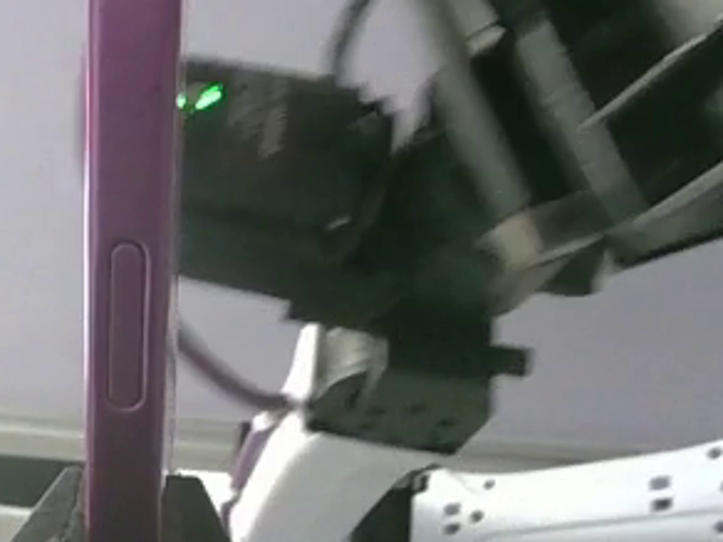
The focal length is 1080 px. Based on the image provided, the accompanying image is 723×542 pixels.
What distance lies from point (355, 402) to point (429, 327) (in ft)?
0.136

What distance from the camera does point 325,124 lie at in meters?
0.293

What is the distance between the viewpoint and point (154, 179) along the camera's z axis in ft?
0.326

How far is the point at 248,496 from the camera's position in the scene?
1.607 feet

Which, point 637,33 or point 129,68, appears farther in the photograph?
point 637,33

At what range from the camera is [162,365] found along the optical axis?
0.344 ft

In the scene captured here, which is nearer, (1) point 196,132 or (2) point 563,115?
(2) point 563,115

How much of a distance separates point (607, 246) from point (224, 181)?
10.8 cm

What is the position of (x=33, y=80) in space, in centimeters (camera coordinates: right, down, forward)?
(-22.0, -12.8, 70.3)

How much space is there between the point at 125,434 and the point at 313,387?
0.889ft

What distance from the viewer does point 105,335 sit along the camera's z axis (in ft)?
0.338

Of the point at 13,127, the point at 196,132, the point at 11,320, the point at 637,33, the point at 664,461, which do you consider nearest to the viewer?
the point at 637,33

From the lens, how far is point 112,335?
0.103 m

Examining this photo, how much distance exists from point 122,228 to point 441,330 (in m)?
0.243

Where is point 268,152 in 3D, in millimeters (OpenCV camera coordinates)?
(-25, -31, 287)

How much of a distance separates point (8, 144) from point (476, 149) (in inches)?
22.45

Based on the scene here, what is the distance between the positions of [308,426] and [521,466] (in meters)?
0.524

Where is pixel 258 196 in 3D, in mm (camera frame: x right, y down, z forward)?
(-28, -20, 287)

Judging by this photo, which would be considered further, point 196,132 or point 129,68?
point 196,132

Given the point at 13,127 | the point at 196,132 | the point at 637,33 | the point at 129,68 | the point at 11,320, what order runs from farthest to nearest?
the point at 11,320 > the point at 13,127 > the point at 196,132 > the point at 637,33 > the point at 129,68

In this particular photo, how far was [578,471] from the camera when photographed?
20.57 inches

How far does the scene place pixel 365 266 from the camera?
0.314 m

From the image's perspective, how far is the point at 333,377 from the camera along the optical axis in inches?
14.16
